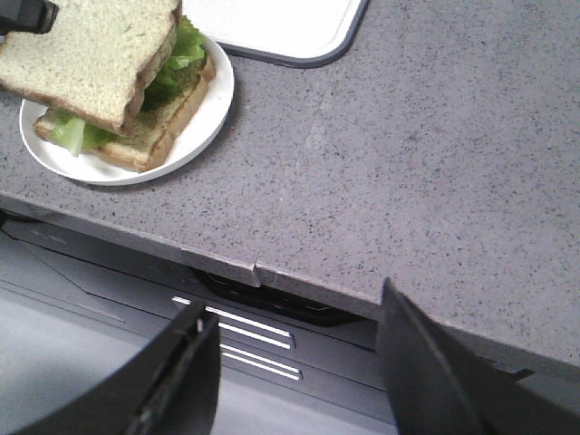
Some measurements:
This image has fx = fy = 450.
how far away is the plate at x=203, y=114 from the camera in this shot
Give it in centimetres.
38.6 cm

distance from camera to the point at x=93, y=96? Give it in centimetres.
31.7 cm

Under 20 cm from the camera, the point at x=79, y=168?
Nope

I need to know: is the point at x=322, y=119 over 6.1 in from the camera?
Yep

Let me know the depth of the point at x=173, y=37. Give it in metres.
0.354 m

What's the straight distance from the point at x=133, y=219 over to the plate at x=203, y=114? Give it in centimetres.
10.9 cm

